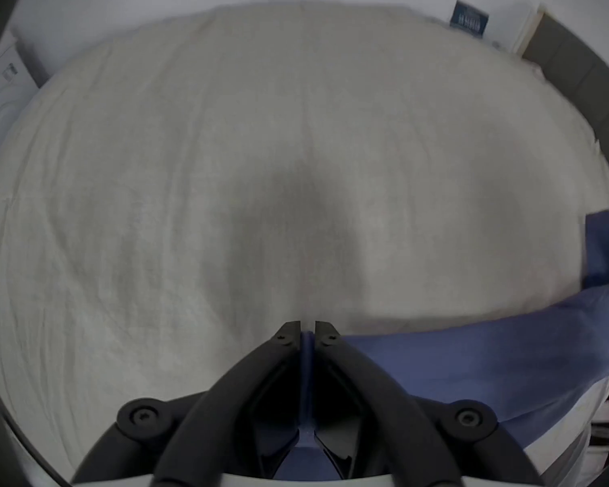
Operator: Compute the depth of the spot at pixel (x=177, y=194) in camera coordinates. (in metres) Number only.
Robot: 0.164
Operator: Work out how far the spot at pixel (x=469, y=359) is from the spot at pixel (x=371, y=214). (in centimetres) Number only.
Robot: 14.0
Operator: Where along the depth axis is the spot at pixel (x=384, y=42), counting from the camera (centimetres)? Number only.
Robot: 27.4
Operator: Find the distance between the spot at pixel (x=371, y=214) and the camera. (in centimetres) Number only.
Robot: 16.7
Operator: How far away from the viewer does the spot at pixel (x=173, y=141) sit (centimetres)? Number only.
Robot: 18.0
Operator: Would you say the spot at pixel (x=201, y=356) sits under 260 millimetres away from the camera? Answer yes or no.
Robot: yes
